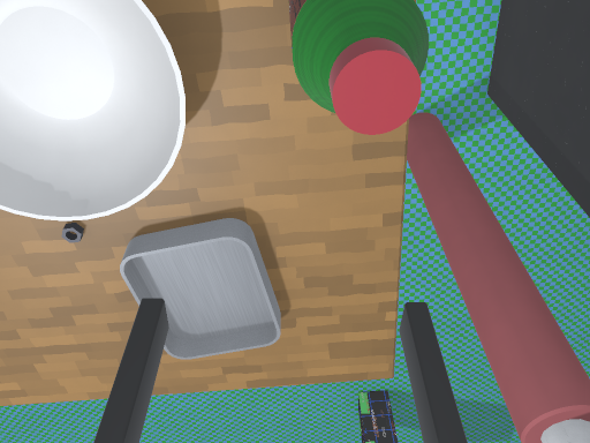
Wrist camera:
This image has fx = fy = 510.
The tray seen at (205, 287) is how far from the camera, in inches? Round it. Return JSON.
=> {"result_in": 16}
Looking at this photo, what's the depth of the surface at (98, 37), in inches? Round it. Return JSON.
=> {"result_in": 11}
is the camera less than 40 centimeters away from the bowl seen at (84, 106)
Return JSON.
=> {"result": true}
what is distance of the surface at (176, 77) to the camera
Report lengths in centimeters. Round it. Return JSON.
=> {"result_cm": 26}
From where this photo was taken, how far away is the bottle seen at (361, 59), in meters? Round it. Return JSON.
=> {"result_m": 0.17}
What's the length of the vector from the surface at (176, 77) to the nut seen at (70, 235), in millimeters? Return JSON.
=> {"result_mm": 173}
